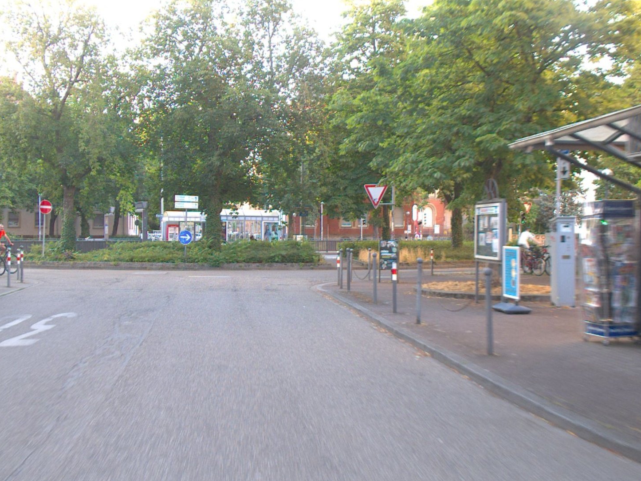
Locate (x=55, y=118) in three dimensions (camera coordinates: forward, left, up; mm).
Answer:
(31720, 11953, 5251)

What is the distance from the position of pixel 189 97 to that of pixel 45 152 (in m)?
8.03

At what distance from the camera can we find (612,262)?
31.7 ft

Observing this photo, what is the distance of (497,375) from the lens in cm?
762

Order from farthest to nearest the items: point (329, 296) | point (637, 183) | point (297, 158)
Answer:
point (297, 158) → point (329, 296) → point (637, 183)

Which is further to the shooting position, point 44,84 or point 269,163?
point 269,163

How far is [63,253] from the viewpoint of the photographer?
3298cm

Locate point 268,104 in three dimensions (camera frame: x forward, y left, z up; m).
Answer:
(31.03, 2.28, 5.65)

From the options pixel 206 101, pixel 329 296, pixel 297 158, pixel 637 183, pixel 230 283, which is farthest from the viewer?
pixel 297 158

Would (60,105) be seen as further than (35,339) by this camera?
Yes

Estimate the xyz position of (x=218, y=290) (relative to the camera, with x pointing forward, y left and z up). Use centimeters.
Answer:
(1812, 259, -121)

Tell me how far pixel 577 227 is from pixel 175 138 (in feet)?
77.9

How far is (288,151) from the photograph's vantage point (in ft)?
112

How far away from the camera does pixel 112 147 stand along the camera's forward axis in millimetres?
29858

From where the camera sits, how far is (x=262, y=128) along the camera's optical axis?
29768mm

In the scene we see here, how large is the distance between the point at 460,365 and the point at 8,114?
26.9m

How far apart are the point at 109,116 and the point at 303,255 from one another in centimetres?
1229

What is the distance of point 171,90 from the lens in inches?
1281

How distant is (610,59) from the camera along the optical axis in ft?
49.3

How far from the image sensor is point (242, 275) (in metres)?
24.7

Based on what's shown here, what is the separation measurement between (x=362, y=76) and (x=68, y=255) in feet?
50.2

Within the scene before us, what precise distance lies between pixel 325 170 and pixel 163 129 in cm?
757

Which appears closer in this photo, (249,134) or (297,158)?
(249,134)
